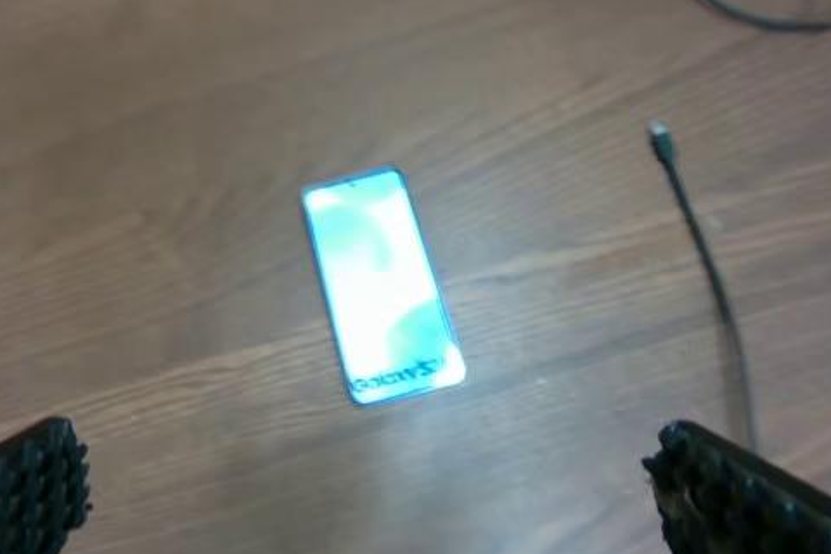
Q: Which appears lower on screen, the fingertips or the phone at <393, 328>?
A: In the picture, the fingertips appear lower than the phone at <393, 328>.
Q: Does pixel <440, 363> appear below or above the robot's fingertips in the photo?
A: Pixel <440, 363> appears above the robot's fingertips in the photo.
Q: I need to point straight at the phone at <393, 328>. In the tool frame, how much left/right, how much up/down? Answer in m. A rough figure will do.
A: It's 0.03m to the right and 0.14m down in the gripper's frame.
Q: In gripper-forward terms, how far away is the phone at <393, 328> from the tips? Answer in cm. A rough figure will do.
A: That'd be 24cm.
